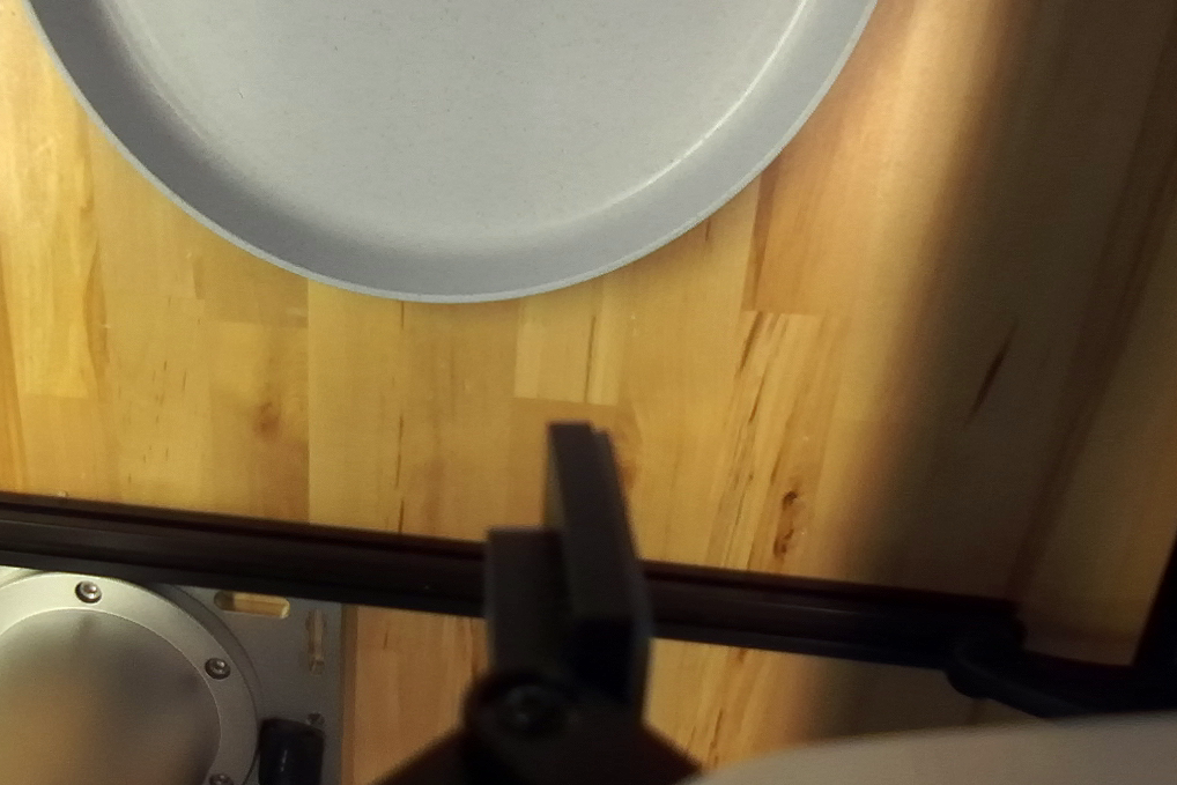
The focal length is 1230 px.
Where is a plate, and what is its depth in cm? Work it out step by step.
Location: (454, 74)
Opposite edges: (76, 87), (827, 87)
Size in pixels = 827 - 76 = 751 px
True size ≈ 21.5 cm
Distance = focal length · true size / size in pixels = 1230 · 21.5 / 751 = 35.2 cm
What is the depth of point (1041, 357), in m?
0.39
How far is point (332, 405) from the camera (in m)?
0.43
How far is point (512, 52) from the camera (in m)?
0.36
